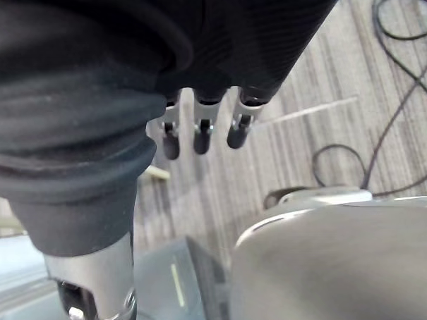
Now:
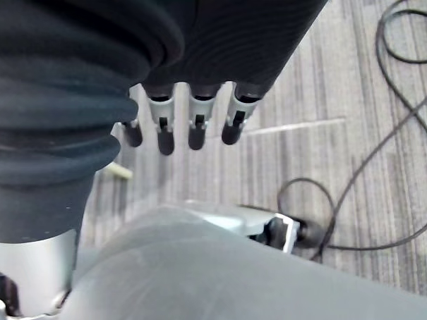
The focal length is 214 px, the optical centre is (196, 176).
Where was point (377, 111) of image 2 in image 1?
[384, 87]
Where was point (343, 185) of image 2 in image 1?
[366, 154]
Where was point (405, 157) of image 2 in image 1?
[412, 123]
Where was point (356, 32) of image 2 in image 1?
[355, 17]
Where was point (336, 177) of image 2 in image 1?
[358, 148]
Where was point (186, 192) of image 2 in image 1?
[225, 183]
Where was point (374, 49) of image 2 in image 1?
[373, 32]
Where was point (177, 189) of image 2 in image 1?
[216, 182]
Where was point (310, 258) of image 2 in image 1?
hidden
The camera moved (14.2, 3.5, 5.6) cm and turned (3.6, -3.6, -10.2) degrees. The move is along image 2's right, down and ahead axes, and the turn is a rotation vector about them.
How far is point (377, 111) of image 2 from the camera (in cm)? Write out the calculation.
In image 1: (384, 87)
Lens distortion: small
Corrected for the turn = (384, 87) rotated by (-3.6, 3.6, 10.2) degrees = (418, 134)
Parallax in x = 418 - 377 = 41 px
Pixels from centre = 418 - 196 = 222 px
Depth = (focal length × move right - pixels from centre × move ahead) / parallax = (214 × 14.2 - 222 × 5.6) / 41 = (3038.8 - 1243.2) / 41 = 1795.6 / 41 = 43.8 cm
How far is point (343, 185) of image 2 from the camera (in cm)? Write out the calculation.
In image 1: (366, 154)
Lens distortion: small
Corrected for the turn = (366, 154) rotated by (-3.6, 3.6, 10.2) degrees = (389, 200)
Parallax in x = 389 - 343 = 46 px
Pixels from centre = 389 - 196 = 193 px
Depth = (focal length × move right - pixels from centre × move ahead) / parallax = (214 × 14.2 - 193 × 5.6) / 46 = (3038.8 - 1080.8) / 46 = 1958 / 46 = 42.6 cm
